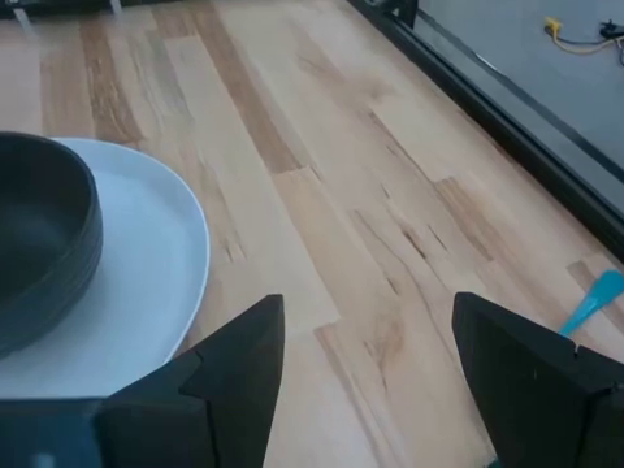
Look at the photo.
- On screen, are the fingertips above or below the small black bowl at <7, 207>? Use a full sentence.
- The fingertips appear below the small black bowl at <7, 207> in the 2D image.
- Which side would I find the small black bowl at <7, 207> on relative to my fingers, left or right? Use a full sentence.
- With respect to the fingers, the small black bowl at <7, 207> is located on the left.
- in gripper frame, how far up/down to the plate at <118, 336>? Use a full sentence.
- The gripper's vertical error to the plate at <118, 336>, expressed in its own frame, is 94 mm down.
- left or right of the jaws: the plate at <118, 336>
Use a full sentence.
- With the gripper as reference, the plate at <118, 336> sits to the left.
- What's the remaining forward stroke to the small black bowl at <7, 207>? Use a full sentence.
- Moving straight along its axis, the tool tip reaches the level of the small black bowl at <7, 207> after 167 mm.
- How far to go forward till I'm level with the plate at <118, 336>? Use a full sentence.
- In the gripper's forward direction, the gap from the tips to the plate at <118, 336> measures 127 mm.
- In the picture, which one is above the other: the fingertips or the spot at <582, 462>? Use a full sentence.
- The fingertips appear above the spot at <582, 462> in the picture.
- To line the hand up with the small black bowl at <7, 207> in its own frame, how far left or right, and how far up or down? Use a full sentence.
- To center the small black bowl at <7, 207> on the tool axis, the gripper moves 222 mm left and 22 mm down.
